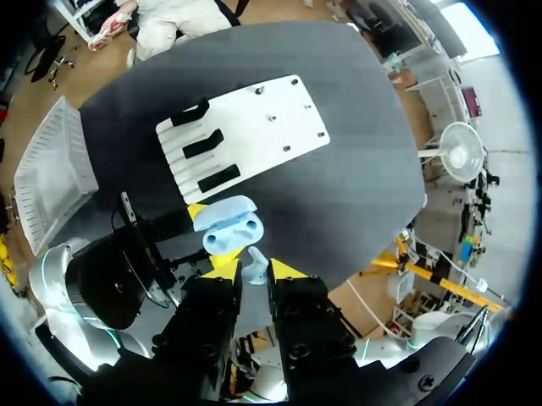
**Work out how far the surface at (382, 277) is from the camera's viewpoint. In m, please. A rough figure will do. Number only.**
1.24

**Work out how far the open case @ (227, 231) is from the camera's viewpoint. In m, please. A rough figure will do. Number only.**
0.14

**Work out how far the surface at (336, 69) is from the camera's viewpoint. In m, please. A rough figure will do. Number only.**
0.33

